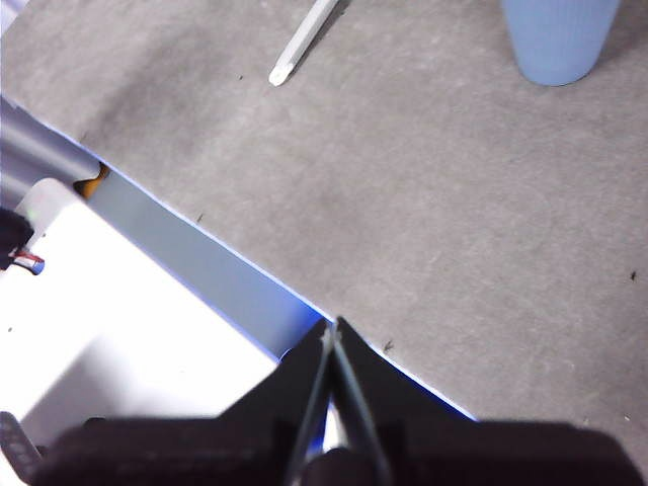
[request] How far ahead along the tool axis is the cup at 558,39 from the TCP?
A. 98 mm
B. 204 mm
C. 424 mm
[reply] B
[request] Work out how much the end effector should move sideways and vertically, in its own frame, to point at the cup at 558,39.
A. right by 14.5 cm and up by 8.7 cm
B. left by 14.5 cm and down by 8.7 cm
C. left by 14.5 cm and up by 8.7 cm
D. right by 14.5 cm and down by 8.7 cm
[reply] A
